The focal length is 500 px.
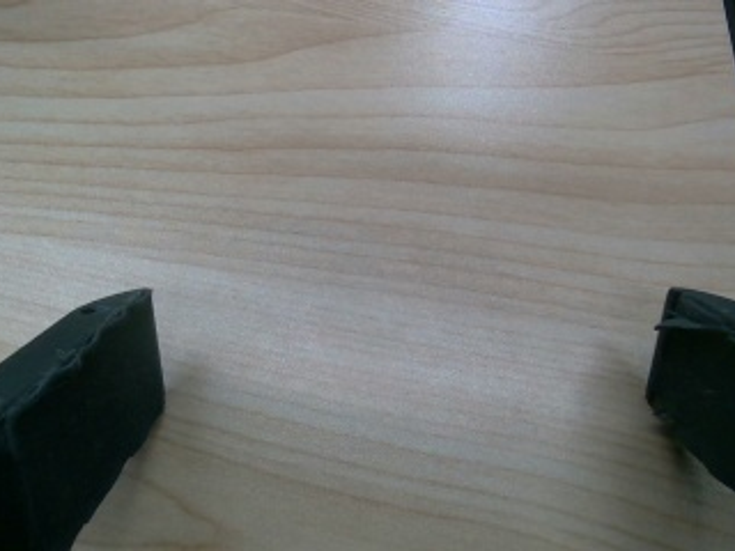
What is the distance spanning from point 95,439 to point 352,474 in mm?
43

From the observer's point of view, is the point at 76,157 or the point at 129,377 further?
the point at 76,157

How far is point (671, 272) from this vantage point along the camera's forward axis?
109 millimetres

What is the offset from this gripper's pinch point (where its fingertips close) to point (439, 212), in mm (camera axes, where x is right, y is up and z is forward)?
(9, 21, 3)

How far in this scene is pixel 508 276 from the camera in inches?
4.28

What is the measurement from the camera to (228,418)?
0.309ft

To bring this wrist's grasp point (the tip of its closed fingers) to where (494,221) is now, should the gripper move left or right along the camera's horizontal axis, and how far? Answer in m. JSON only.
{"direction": "right", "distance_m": 0.022}

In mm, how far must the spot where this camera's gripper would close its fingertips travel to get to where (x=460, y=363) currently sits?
20

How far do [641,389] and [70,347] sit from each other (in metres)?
0.099

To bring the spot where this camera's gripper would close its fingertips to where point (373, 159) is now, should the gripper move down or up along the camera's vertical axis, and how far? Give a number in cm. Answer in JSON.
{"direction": "up", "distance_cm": 3.5}

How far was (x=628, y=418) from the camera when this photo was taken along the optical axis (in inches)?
3.75

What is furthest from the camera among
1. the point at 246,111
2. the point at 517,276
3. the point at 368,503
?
the point at 246,111

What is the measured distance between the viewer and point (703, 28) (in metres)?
0.146

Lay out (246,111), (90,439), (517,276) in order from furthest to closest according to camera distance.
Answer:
(246,111), (517,276), (90,439)

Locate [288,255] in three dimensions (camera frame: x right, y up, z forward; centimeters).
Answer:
(-1.7, 0.4, 11.0)

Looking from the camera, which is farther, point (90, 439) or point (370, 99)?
point (370, 99)

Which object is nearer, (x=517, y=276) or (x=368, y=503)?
(x=368, y=503)

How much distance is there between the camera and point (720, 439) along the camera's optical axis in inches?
2.79

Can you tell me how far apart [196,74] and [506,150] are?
0.085 meters

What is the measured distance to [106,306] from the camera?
0.247 feet

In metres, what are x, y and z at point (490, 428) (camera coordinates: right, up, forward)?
(0.023, -0.029, 0.094)

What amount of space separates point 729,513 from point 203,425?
96 millimetres

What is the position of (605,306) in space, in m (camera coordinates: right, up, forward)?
(0.050, -0.007, 0.106)

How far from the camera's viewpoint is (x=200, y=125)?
5.01 inches

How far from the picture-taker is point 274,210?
116 millimetres

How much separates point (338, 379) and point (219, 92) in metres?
0.084

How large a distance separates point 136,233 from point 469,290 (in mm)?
76
